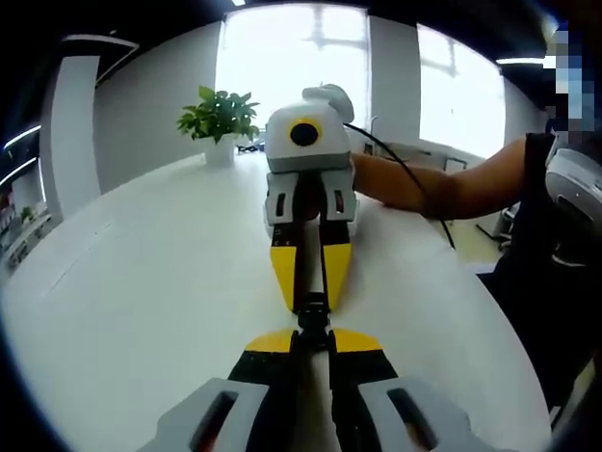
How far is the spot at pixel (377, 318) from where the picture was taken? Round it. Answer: 13 centimeters
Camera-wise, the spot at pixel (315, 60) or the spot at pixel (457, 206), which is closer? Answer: The spot at pixel (457, 206)
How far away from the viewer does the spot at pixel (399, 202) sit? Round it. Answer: 30 centimeters
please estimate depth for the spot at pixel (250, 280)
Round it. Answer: 17 centimeters
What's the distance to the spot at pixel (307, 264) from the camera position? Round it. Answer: 19 centimeters
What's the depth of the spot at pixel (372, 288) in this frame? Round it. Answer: 16 centimeters
